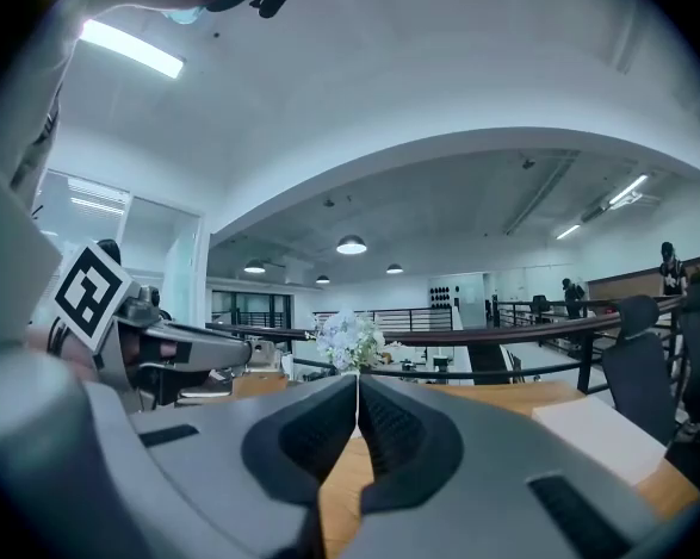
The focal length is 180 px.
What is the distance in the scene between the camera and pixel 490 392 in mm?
534

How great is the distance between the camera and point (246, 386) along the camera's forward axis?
5.86 inches

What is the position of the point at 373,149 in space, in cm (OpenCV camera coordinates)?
(15.5, -89.4, 108.1)

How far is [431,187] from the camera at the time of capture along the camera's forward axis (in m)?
3.30

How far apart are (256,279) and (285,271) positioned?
3.024 feet

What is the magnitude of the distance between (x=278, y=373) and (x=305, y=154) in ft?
5.75

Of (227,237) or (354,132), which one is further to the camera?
(227,237)

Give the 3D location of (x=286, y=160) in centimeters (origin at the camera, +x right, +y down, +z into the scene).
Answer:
(-61.3, -114.7, 151.8)

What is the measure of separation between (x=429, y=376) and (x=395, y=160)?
1.40 m

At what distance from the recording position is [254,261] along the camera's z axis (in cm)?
430.0

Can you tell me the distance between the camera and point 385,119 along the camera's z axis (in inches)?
42.28

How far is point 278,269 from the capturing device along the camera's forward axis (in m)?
5.24

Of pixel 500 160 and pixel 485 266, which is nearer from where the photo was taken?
pixel 500 160

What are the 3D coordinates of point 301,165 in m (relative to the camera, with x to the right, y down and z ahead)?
(-0.430, -0.997, 1.404)

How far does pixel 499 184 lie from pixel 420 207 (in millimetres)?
1857

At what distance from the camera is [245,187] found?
1.82 m

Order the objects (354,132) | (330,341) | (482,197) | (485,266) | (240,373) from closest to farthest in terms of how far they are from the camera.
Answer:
(240,373) < (330,341) < (354,132) < (482,197) < (485,266)

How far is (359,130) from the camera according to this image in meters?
1.17

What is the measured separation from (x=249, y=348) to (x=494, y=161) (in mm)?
4025

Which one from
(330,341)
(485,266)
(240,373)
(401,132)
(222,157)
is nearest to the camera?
(240,373)

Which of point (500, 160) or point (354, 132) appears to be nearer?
point (354, 132)

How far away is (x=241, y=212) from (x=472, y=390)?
2.40 metres

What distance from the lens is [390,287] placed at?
5975 mm
